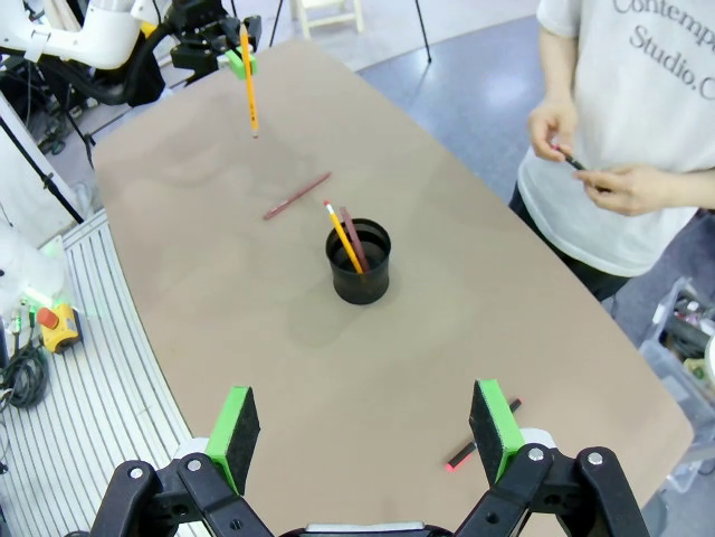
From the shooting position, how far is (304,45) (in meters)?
0.898

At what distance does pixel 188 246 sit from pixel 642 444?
0.786 metres

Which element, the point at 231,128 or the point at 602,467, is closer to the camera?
the point at 602,467

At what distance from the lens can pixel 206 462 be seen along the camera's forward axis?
0.092 meters

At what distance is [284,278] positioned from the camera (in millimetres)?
607

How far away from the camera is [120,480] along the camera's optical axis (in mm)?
80

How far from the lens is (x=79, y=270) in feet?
2.605

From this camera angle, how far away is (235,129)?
2.501 feet

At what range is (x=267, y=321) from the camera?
0.576 meters

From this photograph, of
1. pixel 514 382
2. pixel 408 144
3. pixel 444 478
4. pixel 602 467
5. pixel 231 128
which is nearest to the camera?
pixel 602 467

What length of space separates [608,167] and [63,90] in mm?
3050

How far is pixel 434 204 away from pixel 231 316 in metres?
0.367

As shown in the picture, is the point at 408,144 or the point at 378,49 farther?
the point at 378,49

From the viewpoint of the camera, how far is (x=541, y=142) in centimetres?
50.9

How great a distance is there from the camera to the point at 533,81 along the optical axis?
2.245 meters

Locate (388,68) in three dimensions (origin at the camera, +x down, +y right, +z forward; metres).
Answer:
(-1.326, 0.189, 2.314)

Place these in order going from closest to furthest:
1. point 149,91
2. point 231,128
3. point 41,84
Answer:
point 231,128
point 149,91
point 41,84

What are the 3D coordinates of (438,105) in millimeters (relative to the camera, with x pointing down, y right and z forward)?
(-989, 456, 2134)

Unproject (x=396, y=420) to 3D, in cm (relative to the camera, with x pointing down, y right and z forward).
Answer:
(18.3, 4.9, 50.6)

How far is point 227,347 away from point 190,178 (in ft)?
1.148

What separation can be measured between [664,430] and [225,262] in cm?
74.2

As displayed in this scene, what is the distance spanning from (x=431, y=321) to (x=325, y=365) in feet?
0.525

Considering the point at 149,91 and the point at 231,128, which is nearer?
the point at 231,128
